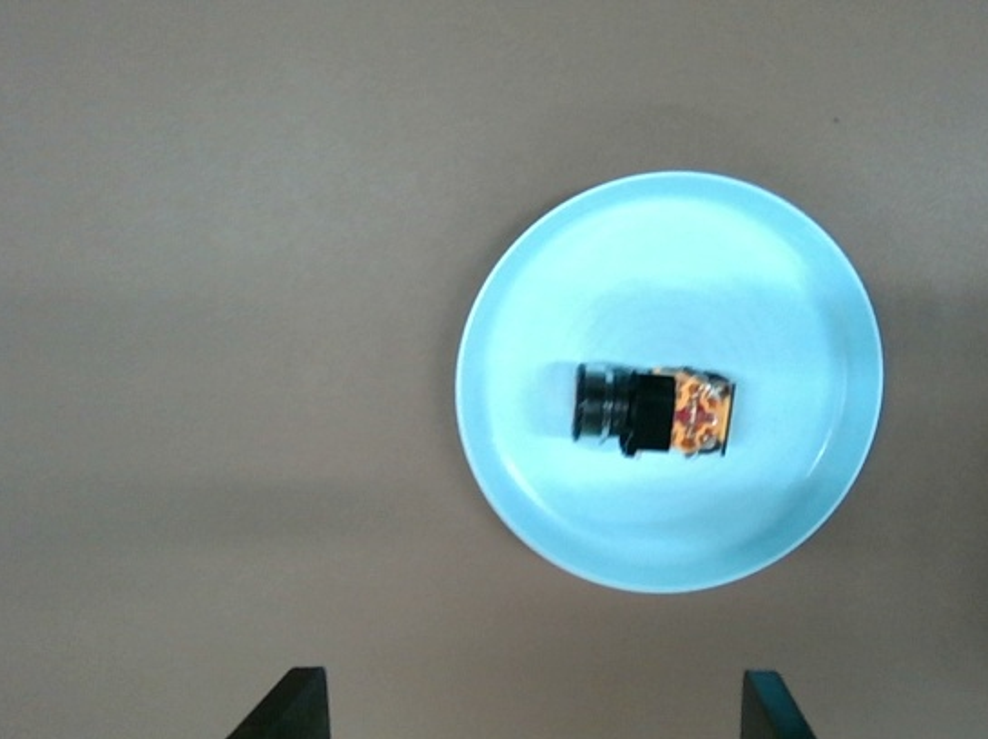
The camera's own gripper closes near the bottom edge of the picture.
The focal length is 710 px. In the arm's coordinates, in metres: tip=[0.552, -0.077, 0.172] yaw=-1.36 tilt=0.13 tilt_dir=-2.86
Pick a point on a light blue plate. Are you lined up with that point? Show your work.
Light blue plate: at (537, 499)
Where the gripper would land: (553, 494)
Gap right in the image ≈ -0.007 m
Gap up in the image ≈ -0.001 m
Image right, in the arm's axes = (cos(yaw), sin(yaw)) = (cos(-1.36), sin(-1.36)) = (0.209, -0.978)
Image up, in the arm's axes = (-sin(yaw), cos(yaw)) = (0.978, 0.209)
Move = gap right × image right + gap up × image up = -0.007 × (0.209, -0.978) + (-0.001) × (0.978, 0.209) = (-0.002, 0.007) m
Goal = tip + move = (0.552, -0.077) + (-0.002, 0.007) = (0.550, -0.070) m
Length of the move = √((-0.002)² + 0.007²) = 0.007 m
Lined up (within 0.02 m)? 0.007 < 0.02, so yes
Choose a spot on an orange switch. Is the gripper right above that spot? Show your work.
Orange switch: at (653, 413)
Where the gripper would land: (553, 494)
Gap right in the image ≈ 0.044 m
Gap up in the image ≈ 0.044 m
Image right, in the arm's axes = (cos(yaw), sin(yaw)) = (cos(-1.36), sin(-1.36)) = (0.209, -0.978)
Image up, in the arm's axes = (-sin(yaw), cos(yaw)) = (0.978, 0.209)
Move = gap right × image right + gap up × image up = 0.044 × (0.209, -0.978) + 0.044 × (0.978, 0.209) = (0.052, -0.034) m
Goal = tip + move = (0.552, -0.077) + (0.052, -0.034) = (0.604, -0.111) m
Length of the move = √(0.052² + (-0.034)²) = 0.062 m
Lined up (within 0.02 m)? 0.062 ≥ 0.02, so no
